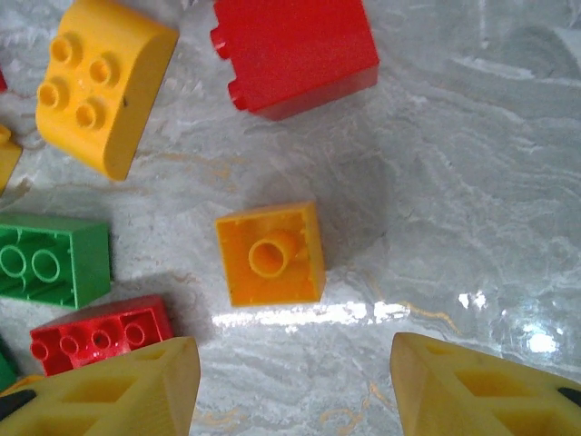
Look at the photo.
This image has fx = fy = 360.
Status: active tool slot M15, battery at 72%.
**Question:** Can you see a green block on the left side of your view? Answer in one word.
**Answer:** Yes

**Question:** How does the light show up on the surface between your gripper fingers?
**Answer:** As a bright, glossy reflection

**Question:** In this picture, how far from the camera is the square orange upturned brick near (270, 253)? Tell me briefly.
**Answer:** Looks like 12.2cm.

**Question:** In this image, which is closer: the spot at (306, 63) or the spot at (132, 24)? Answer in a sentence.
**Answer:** It looks like the spot at (306, 63) is nearer.

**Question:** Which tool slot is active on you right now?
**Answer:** My active tool slot is M15.

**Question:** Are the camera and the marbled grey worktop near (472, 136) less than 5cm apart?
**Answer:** no

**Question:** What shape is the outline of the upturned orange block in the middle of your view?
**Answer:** Roughly square

